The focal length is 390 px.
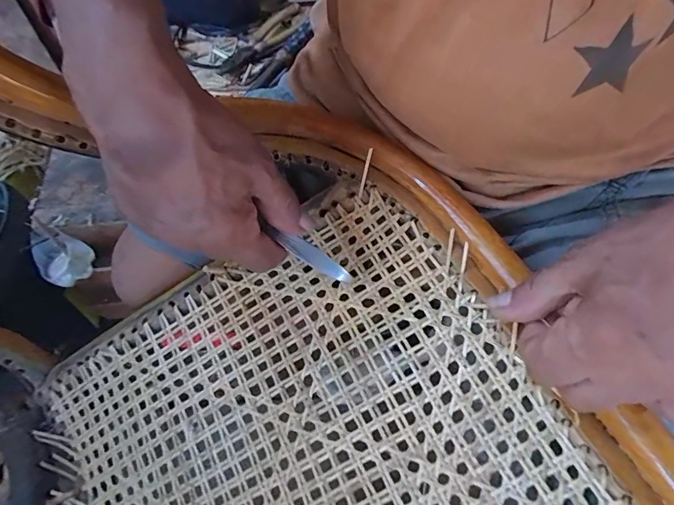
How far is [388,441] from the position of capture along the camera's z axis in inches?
9.64

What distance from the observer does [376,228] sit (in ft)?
0.951

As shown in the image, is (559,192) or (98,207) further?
(98,207)

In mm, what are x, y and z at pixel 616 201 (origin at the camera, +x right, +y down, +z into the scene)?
(197, -36, 274)

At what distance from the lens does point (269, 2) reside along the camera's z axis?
1.968ft

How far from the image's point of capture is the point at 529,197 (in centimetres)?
28.6

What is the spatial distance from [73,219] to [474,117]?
16.76 inches

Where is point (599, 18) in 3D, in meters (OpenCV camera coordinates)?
(0.126, -0.112, 0.187)

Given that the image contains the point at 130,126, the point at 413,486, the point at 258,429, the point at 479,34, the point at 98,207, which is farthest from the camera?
the point at 98,207

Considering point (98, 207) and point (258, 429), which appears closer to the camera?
point (258, 429)

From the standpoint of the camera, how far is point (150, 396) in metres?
0.307

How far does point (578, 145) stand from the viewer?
0.756 feet

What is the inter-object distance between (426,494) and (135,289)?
0.279 meters

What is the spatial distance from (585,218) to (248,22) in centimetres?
53.0

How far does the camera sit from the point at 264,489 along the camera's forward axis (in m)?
0.261

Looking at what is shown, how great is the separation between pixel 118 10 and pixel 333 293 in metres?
0.199

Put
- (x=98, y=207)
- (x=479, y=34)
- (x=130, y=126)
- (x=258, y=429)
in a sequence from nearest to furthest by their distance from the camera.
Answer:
(x=130, y=126) → (x=479, y=34) → (x=258, y=429) → (x=98, y=207)

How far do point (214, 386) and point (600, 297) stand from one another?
255mm

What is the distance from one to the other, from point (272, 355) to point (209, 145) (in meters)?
0.163

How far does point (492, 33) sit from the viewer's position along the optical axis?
0.202m

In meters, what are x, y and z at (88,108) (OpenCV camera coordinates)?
(-0.111, -0.064, 0.174)

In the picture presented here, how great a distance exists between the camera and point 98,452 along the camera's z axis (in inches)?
12.50

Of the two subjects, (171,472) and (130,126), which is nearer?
(130,126)
